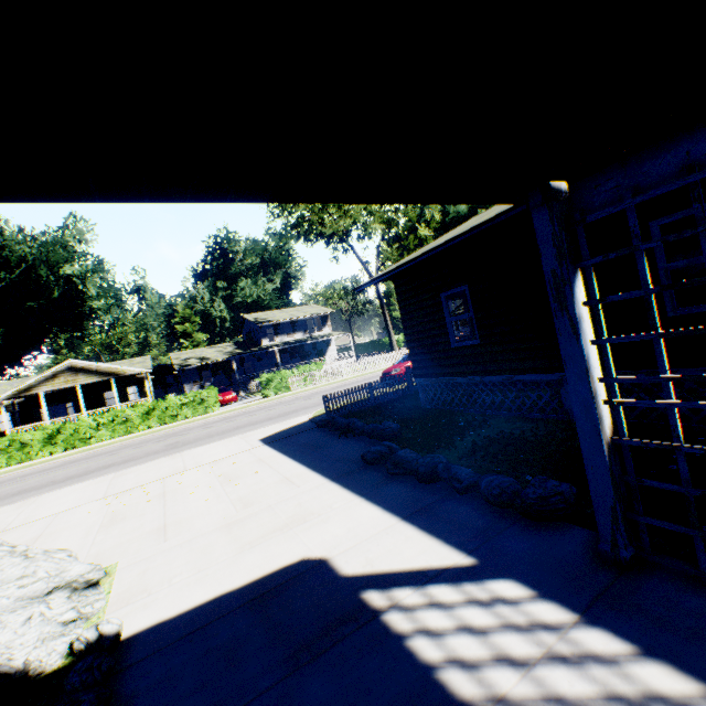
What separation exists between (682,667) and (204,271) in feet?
243

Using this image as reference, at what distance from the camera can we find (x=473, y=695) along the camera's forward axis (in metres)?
2.52

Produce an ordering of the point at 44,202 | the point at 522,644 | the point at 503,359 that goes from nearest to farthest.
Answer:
1. the point at 44,202
2. the point at 522,644
3. the point at 503,359

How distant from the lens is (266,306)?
60406 millimetres

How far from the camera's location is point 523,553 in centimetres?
387

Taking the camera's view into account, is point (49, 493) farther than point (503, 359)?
Yes

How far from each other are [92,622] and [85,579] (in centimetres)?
50

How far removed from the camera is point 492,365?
9.15 m

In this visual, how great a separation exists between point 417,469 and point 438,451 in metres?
1.60

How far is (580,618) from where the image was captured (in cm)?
294

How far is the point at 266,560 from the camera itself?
15.9 ft

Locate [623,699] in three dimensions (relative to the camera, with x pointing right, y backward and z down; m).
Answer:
(1.76, -2.29, 2.25)

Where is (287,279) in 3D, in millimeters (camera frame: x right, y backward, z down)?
(-11697, -62906, -13073)

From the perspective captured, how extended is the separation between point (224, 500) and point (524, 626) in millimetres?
6261

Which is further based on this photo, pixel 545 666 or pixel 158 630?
pixel 158 630

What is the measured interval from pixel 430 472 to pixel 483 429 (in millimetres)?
3060

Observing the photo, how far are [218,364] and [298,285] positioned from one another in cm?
2823

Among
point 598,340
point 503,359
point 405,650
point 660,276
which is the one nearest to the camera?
point 405,650

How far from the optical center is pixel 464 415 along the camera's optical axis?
10102mm

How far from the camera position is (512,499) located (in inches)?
187

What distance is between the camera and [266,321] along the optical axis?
45.2 metres

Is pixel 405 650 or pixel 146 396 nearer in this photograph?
pixel 405 650

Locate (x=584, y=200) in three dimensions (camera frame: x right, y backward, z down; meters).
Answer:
(2.22, -3.39, -1.47)
